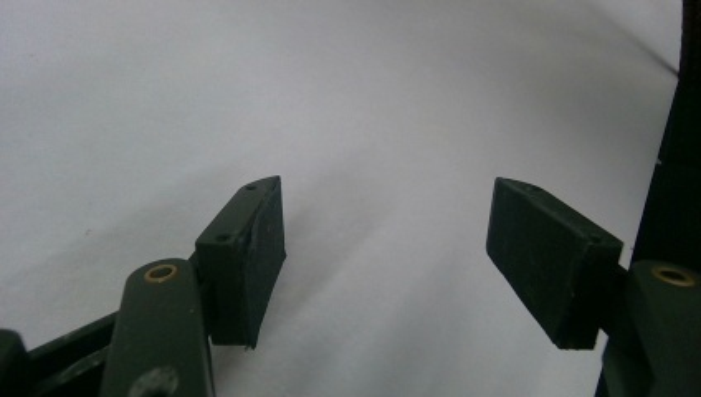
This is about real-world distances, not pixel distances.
The straight-line distance between point (328, 148) and point (681, 278) is 0.118 m.
The estimated distance from point (430, 303) to point (111, 369) is 0.118 m.
From the lens, point (285, 119) is about 0.150 m away.
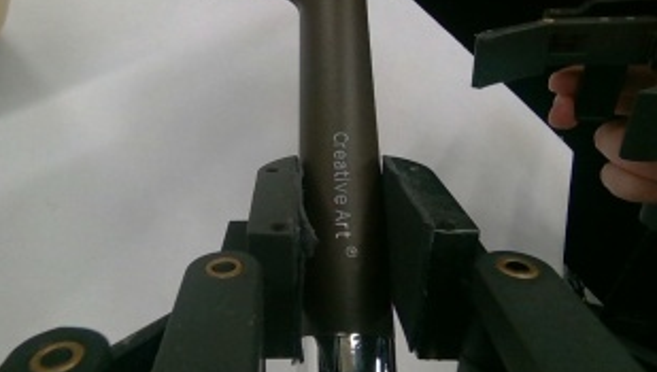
The straight-line distance between point (483, 228) and point (375, 18) is 0.192 m.
The estimated distance from point (315, 64) to point (655, 105) is 0.108 m.
From the lens, point (655, 105) is about 0.144 m away.
